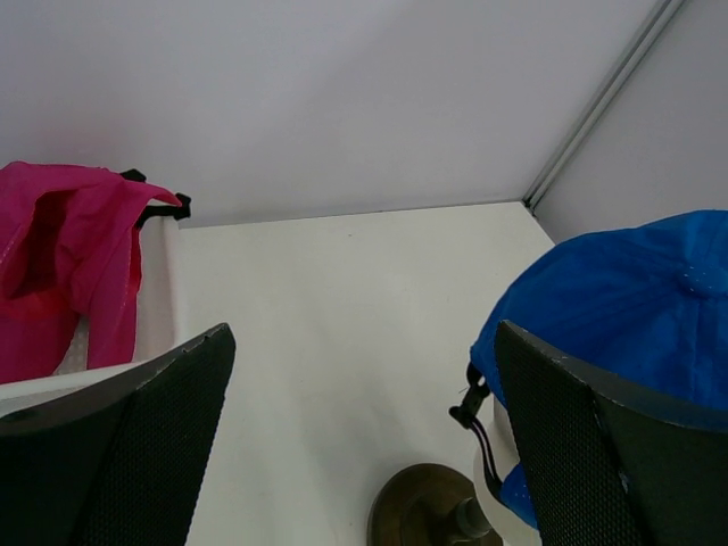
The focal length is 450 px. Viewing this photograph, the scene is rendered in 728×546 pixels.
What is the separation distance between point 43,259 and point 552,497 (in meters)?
0.547

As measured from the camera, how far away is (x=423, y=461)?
553 millimetres

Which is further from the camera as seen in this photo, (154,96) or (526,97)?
(526,97)

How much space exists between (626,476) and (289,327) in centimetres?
57.0

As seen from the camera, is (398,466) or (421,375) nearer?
(398,466)

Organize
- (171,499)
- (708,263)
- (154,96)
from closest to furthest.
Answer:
(171,499)
(708,263)
(154,96)

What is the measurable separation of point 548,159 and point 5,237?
3.051ft

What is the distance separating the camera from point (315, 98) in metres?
0.608

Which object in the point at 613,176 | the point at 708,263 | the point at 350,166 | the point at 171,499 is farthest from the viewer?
the point at 613,176

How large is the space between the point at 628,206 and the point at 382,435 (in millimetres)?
646

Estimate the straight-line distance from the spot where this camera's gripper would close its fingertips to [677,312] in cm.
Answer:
12.2

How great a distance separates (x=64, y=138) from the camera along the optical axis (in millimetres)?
515

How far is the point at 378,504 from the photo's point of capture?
1.603ft

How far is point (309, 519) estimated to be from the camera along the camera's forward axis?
476 millimetres

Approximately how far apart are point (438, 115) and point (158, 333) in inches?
20.90

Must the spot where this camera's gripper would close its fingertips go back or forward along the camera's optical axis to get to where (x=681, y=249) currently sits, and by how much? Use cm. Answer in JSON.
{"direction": "forward", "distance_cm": 3.2}

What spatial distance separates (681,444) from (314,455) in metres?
0.508

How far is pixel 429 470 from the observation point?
20.72 inches

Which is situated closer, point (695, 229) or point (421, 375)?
point (695, 229)

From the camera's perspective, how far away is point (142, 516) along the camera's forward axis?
0.089 meters

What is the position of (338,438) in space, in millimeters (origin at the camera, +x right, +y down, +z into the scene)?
(-36, 198, 541)

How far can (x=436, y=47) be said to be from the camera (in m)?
0.619

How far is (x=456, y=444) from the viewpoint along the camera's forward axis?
580 millimetres

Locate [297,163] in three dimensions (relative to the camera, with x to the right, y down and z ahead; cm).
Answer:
(-10.9, -17.4, 68.3)

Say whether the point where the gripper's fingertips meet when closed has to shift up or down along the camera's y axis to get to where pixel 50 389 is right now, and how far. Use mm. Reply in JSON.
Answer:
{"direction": "down", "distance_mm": 83}

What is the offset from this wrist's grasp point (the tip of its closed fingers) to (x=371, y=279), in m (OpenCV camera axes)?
(0.007, -0.013, 0.570)

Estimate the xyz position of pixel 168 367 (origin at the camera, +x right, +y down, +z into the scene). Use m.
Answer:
(-0.046, 0.021, 0.101)
